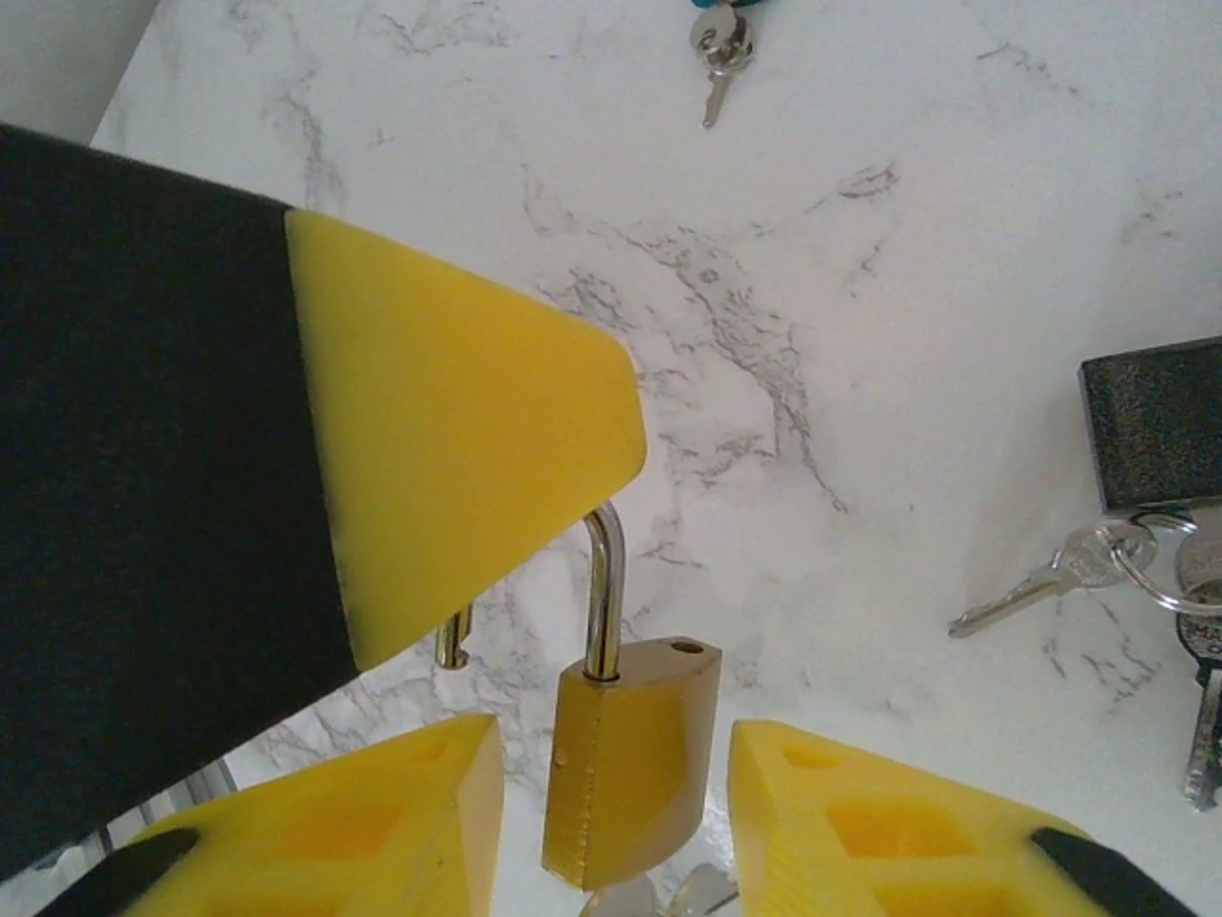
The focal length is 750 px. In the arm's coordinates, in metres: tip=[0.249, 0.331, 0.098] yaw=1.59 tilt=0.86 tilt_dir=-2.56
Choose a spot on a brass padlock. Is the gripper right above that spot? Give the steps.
Brass padlock: pixel (631, 784)
Where the gripper would land: (615, 755)
Offset right in the image ≈ 0.003 m
Offset up in the image ≈ -0.003 m
Image right, in the arm's axes = (cos(yaw), sin(yaw)) = (cos(1.59), sin(1.59)) = (-0.019, 1.000)
Image up, in the arm's axes = (-sin(yaw), cos(yaw)) = (-1.000, -0.019)
Move = offset right × image right + offset up × image up = 0.003 × (-0.019, 1.000) + (-0.003) × (-1.000, -0.019) = (0.003, 0.003) m
Goal = tip + move = (0.249, 0.331) + (0.003, 0.003) = (0.252, 0.334) m
Length of the move = √(0.003² + 0.003²) = 0.004 m
Lined up (within 0.02 m)? 0.004 < 0.02, so yes
